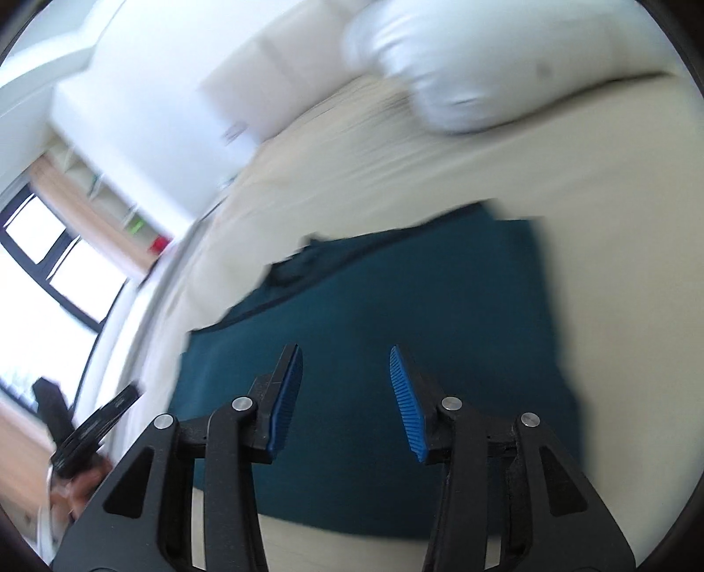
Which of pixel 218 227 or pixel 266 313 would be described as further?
pixel 218 227

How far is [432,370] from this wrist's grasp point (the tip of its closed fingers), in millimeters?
69

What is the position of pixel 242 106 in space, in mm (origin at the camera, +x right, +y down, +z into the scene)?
(-613, -1050, 1303)

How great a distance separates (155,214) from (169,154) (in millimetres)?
469

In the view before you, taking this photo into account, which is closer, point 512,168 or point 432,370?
point 432,370

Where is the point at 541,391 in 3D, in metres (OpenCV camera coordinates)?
(0.114, 0.065, 0.114)

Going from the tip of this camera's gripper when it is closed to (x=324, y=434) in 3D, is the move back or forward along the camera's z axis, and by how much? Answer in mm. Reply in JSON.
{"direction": "forward", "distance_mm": 52}

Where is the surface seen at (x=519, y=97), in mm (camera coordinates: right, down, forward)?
(199, -205, 202)

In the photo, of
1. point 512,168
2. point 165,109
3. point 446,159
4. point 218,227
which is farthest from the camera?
point 165,109

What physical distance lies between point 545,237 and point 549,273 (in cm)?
3.5

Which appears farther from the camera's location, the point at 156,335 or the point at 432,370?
the point at 156,335

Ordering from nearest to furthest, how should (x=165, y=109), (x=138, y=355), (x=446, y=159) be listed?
(x=446, y=159)
(x=138, y=355)
(x=165, y=109)

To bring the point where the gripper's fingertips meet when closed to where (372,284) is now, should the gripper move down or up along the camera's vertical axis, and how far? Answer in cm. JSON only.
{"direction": "up", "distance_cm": 3.2}

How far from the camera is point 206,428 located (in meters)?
0.07

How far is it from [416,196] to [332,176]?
23.1 centimetres

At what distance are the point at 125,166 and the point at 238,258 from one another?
1.72m

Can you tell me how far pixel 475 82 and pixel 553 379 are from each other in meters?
0.28

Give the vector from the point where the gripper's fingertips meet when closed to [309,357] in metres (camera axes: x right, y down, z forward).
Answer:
(-0.032, 0.033, 0.102)

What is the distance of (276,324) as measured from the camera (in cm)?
29.0

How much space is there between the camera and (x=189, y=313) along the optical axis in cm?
50.7

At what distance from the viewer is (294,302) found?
292 mm

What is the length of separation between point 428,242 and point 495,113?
7.30 inches

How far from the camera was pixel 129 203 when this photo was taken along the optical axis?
167.1 cm

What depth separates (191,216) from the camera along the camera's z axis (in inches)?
65.51

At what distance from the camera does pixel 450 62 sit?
19.6cm

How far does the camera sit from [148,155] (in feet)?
4.58

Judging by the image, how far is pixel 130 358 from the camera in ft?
3.28
